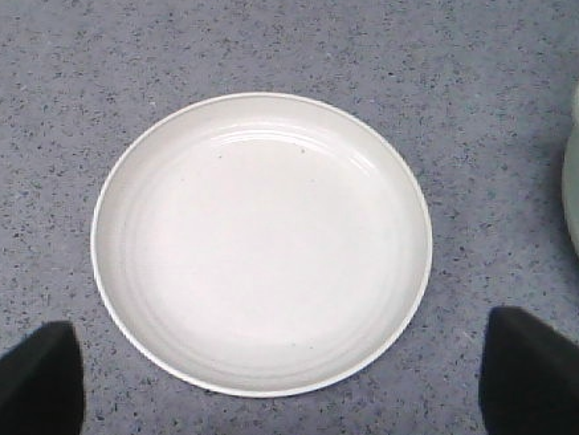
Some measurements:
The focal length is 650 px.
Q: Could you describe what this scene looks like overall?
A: A round, shallow off-white dish sits empty on a speckled grey surface, seen from above. Part of a pale, rounded object shows at the right edge. Dark, blurry shapes, likely the gripper's fingers, poke into the two bottom corners.
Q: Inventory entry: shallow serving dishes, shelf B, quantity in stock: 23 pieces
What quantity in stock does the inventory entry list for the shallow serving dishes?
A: 23 pieces
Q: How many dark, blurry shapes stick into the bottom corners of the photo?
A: Two
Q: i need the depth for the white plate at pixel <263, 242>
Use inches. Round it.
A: around 16 in
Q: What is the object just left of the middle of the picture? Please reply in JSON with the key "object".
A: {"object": "plate"}
